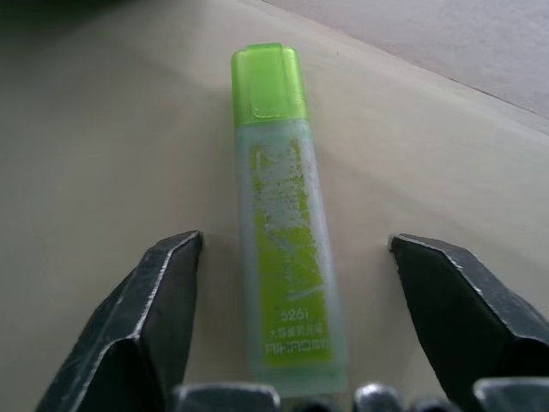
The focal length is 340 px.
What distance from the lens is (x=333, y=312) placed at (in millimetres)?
86

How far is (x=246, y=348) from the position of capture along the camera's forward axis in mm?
92

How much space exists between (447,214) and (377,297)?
3.7 cm

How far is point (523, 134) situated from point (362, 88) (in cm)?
6.1

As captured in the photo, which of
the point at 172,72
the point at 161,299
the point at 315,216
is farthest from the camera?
the point at 172,72

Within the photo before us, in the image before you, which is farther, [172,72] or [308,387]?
[172,72]

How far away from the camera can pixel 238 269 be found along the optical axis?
0.101m

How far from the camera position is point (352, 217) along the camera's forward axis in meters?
0.107

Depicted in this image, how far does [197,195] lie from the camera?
0.111 meters

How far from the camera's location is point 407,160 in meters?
0.116

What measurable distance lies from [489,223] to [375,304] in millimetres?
47

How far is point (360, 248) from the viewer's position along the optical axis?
0.102 metres

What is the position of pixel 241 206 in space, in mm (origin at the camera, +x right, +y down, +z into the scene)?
(-8, 0, 98)

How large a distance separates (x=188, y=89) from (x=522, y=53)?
0.139 meters

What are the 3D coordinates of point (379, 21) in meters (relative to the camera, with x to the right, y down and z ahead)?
(0.049, -0.082, 0.149)

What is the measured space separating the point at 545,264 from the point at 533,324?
56 mm

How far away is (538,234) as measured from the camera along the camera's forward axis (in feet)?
0.344

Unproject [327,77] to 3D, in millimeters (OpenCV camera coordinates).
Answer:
(23, -51, 133)

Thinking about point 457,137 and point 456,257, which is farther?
point 457,137

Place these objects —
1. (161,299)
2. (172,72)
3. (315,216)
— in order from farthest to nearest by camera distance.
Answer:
(172,72) → (315,216) → (161,299)

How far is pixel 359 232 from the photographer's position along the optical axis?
0.342 feet
